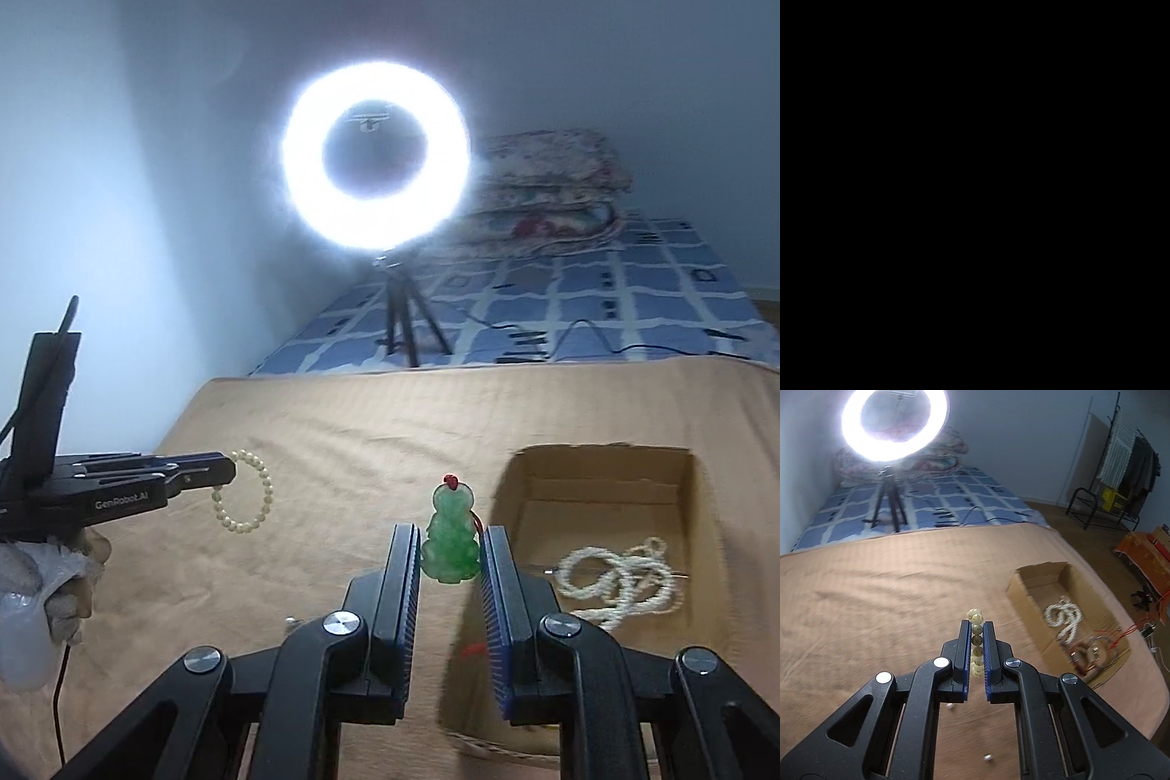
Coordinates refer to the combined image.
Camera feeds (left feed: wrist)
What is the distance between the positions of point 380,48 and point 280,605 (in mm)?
1739

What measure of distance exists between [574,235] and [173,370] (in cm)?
98.3

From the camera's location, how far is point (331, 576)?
404 mm

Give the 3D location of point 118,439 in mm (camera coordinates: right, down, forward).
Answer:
(-461, 75, 667)

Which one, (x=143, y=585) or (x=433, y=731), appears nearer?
(x=433, y=731)

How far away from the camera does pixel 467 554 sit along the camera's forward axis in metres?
0.111

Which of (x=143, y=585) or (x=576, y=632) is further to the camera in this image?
(x=143, y=585)

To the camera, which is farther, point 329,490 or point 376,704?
point 329,490

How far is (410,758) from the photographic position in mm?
237

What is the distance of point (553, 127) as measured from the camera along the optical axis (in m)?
1.299

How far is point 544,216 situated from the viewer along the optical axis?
1.062 metres

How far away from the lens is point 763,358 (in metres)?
0.505

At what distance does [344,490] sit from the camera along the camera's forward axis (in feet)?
1.663

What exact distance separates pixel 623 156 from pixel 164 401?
5.019 feet

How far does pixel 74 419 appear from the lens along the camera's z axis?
1.939 feet

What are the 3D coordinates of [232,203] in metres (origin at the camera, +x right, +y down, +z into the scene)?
(-0.345, -0.400, 0.885)

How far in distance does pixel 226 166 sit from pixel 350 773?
1.020 m
